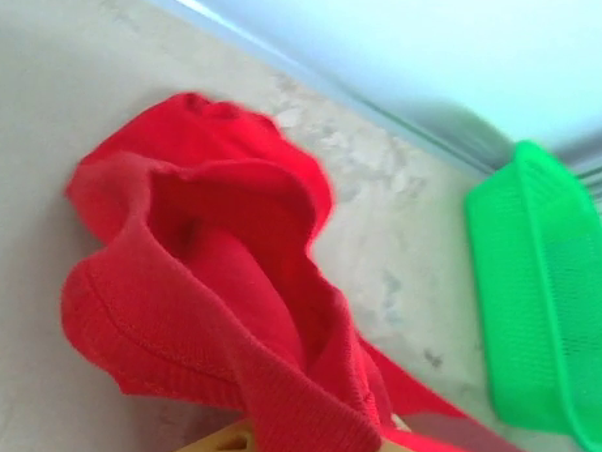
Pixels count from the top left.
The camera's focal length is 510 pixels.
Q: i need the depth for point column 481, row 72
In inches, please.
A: 27.1
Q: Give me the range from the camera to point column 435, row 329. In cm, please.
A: 55.6
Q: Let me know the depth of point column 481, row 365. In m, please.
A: 0.598
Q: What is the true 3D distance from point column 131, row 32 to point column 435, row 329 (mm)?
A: 415
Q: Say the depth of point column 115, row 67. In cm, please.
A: 37.6
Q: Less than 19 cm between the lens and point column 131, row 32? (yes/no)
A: No.
